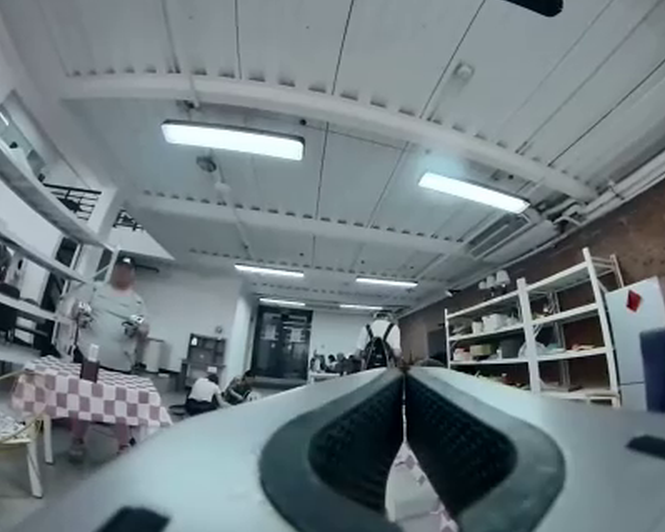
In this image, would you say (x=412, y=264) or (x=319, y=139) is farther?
(x=412, y=264)

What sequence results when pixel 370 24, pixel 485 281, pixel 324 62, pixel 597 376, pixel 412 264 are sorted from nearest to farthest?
pixel 370 24, pixel 324 62, pixel 597 376, pixel 485 281, pixel 412 264

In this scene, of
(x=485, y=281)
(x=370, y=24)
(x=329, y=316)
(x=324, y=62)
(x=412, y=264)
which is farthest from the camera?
(x=329, y=316)

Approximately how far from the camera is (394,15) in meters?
1.077

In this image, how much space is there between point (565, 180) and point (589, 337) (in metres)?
1.910

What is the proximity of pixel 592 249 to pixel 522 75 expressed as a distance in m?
2.319

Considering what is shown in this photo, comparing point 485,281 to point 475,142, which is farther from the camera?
point 485,281

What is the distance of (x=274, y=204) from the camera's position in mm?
3333

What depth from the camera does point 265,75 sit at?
5.369ft

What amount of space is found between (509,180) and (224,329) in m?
5.721

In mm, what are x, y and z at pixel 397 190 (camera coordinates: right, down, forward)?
(724, -865, 2725)

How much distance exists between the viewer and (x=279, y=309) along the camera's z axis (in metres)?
5.730

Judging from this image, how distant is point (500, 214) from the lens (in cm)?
279.8

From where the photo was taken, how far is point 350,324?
5.615 m

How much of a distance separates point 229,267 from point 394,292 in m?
3.519

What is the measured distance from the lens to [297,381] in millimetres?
5395

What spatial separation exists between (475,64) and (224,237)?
4359 mm

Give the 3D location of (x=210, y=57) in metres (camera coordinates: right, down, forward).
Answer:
(-1.003, -1.489, 1.512)

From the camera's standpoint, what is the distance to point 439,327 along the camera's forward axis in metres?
5.127

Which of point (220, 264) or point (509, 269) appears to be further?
point (220, 264)

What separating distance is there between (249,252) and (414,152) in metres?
3.706

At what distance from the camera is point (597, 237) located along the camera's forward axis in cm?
190.8

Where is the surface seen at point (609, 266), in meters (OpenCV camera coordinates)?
(2.854, 0.076, 1.633)
